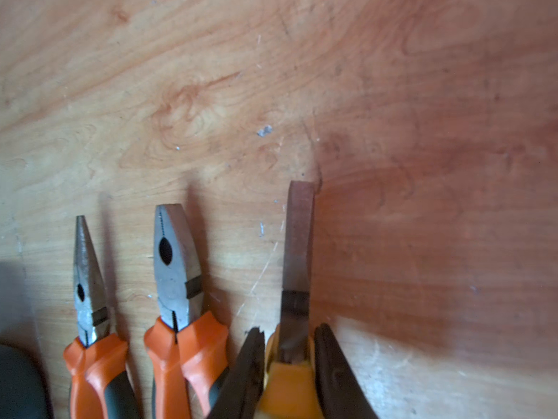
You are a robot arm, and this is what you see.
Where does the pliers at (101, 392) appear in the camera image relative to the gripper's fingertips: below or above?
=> below
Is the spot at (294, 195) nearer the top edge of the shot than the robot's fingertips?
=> yes
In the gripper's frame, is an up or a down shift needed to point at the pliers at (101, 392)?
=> down
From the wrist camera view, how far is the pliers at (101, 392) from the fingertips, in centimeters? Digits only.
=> 13.8
